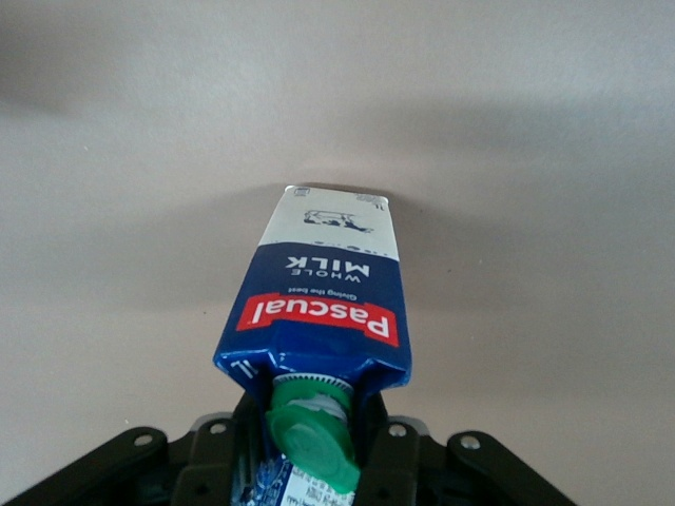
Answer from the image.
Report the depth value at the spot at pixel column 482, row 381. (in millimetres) The depth is 385 millimetres.
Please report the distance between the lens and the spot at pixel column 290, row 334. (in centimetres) It's about 13.3 centimetres away.
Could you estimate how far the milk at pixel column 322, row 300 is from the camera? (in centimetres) 14.9 centimetres, roughly.
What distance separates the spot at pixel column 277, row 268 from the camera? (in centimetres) The camera is 17.0 centimetres from the spot at pixel column 277, row 268.
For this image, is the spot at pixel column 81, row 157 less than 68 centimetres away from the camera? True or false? True.
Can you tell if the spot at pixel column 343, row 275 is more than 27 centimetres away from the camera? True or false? False.
